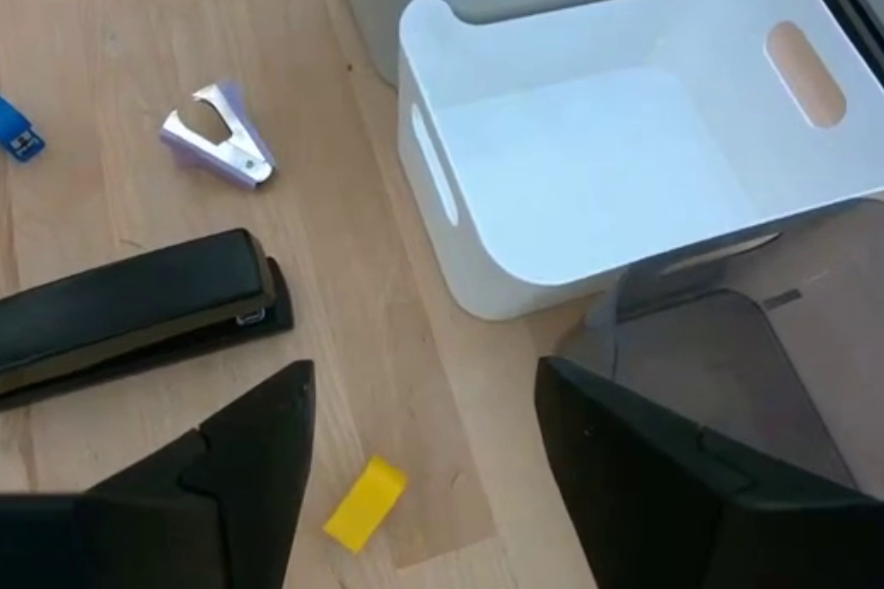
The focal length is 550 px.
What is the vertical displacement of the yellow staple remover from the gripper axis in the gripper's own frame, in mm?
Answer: down: 106
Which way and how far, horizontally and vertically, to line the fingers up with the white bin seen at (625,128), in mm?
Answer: right: 136 / up: 28
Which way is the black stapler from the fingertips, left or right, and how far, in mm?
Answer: left: 115
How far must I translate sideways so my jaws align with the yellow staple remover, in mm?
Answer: left: 12
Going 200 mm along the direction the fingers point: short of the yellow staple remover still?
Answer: no
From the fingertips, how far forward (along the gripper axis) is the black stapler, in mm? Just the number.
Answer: 91
